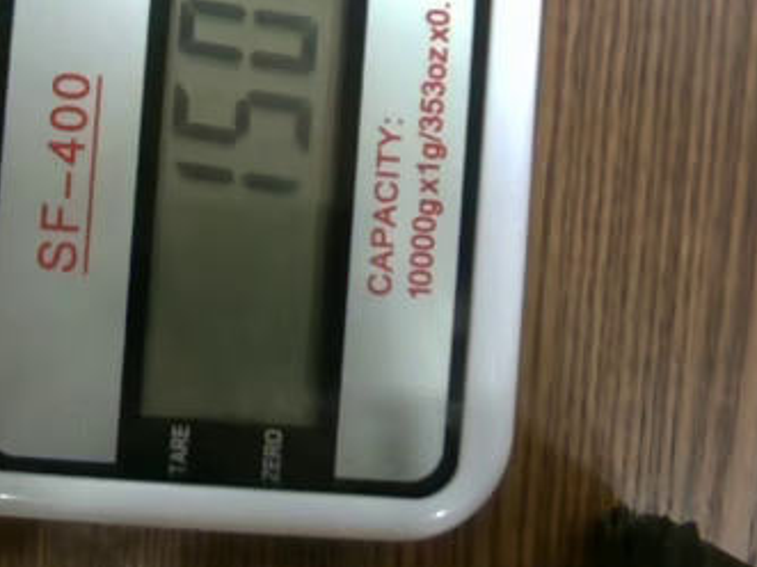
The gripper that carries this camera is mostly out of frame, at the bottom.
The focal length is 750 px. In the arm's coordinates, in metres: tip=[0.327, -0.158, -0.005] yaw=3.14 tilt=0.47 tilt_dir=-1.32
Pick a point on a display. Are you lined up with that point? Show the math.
Display: pixel (250, 113)
Going straight down, the gripper lands at: (273, 527)
Offset right in the image ≈ -0.001 m
Offset up in the image ≈ 0.053 m
Image right, in the arm's axes = (cos(yaw), sin(yaw)) = (cos(3.14), sin(3.14)) = (-1.000, 0.002)
Image up, in the arm's axes = (-sin(yaw), cos(yaw)) = (-0.002, -1.000)
Move = offset right * image right + offset up * image up = -0.001 * (-1.000, 0.002) + 0.053 * (-0.002, -1.000) = (0.001, -0.053) m
Target = tip + move = (0.327, -0.158) + (0.001, -0.053) = (0.328, -0.211) m
Distance to move = sqrt(0.001^2 + (-0.053)^2) = 0.053 m
Lined up (within 0.02 m)? 0.053 >= 0.02, so no
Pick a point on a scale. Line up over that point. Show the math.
Scale: pixel (92, 280)
Going straight down, the gripper lands at: (273, 527)
Offset right in the image ≈ -0.018 m
Offset up in the image ≈ 0.034 m
Image right, in the arm's axes = (cos(yaw), sin(yaw)) = (cos(3.14), sin(3.14)) = (-1.000, 0.002)
Image up, in the arm's axes = (-sin(yaw), cos(yaw)) = (-0.002, -1.000)
Move = offset right * image right + offset up * image up = -0.018 * (-1.000, 0.002) + 0.034 * (-0.002, -1.000) = (0.018, -0.034) m
Target = tip + move = (0.327, -0.158) + (0.018, -0.034) = (0.345, -0.192) m
Distance to move = sqrt(0.018^2 + (-0.034)^2) = 0.038 m
Lined up before the move (within 0.02 m)? 0.038 >= 0.02, so no
